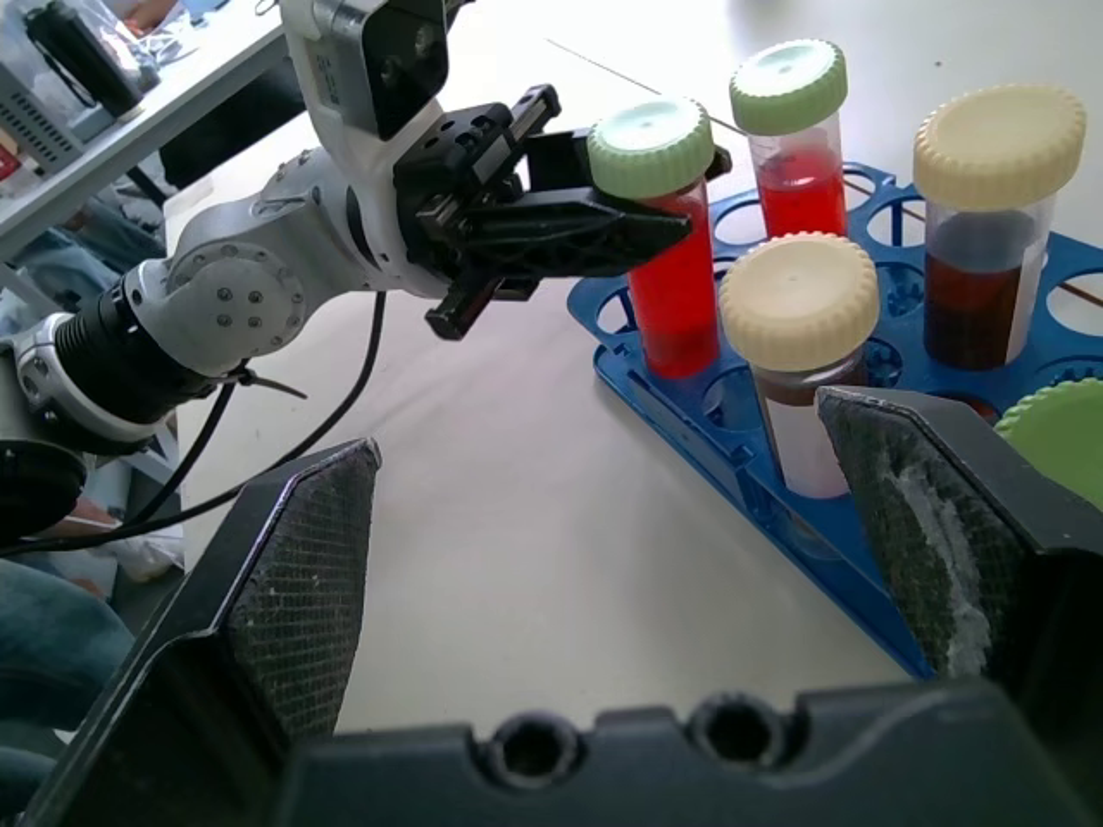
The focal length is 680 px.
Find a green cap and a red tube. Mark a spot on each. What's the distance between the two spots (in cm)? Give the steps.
Green cap: pixel (786, 90), depth ≈ 19.6 cm
Red tube: pixel (673, 288), depth ≈ 21.6 cm
Gap in the image plane ≈ 6.3 cm
Depth gap = 21.6 − 19.6 = 2.0 cm
Total distance = √(gap in the image plane² + depth gap²) = √(6.3² + 2.0²) = 6.6 cm
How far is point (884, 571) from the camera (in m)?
0.085
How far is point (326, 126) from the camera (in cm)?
20.9
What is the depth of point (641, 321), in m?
0.233
